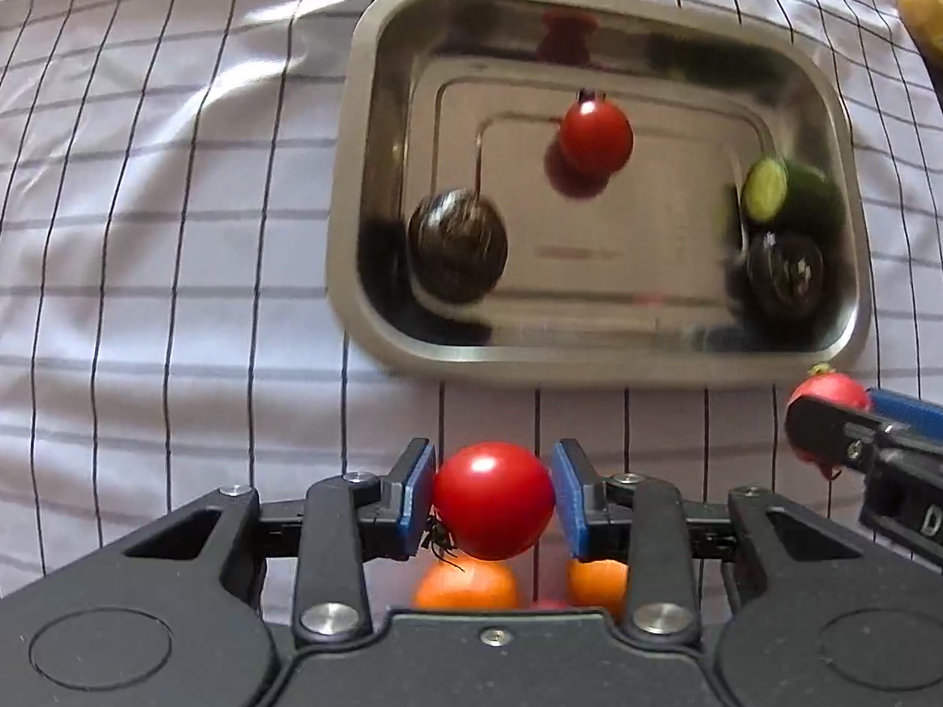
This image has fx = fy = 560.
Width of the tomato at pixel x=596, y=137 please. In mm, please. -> That'd be about 36 millimetres.
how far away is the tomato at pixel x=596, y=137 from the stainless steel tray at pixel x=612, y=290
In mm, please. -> Roughly 70 millimetres in a straight line.
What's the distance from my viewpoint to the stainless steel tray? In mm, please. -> Roughly 254 millimetres from the viewpoint.
